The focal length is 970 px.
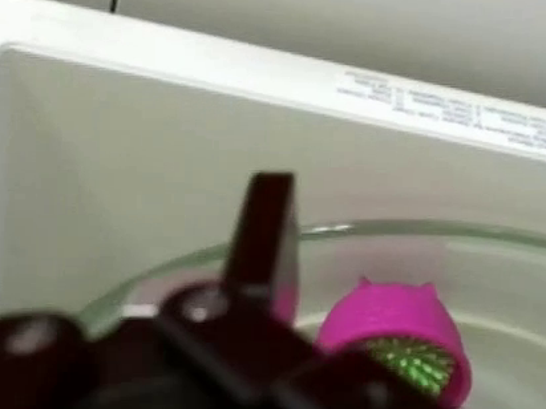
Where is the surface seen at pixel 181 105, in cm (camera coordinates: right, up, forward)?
(-3.3, 3.6, 35.9)

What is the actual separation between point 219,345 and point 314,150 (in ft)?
0.849

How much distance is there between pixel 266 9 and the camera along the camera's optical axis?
15.37 inches

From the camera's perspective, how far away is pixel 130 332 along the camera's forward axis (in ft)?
0.397

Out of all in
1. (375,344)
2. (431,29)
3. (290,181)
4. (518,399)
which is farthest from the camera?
(518,399)

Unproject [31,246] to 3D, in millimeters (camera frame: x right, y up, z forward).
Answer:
(-95, -16, 402)

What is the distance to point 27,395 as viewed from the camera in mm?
103

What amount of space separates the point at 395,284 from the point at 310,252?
35mm

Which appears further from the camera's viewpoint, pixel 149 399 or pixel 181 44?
pixel 181 44

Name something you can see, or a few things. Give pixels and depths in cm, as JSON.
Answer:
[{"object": "cup", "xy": [392, 315], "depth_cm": 35.7}]

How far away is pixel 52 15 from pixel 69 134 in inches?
1.75

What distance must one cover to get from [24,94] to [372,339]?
6.00 inches

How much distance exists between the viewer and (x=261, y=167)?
0.373 metres

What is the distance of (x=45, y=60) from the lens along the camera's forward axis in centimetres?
35.0

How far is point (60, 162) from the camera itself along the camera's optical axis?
14.85 inches

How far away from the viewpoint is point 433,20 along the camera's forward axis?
38.4cm

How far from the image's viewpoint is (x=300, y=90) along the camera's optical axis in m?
0.360

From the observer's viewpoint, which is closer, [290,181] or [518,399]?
[290,181]
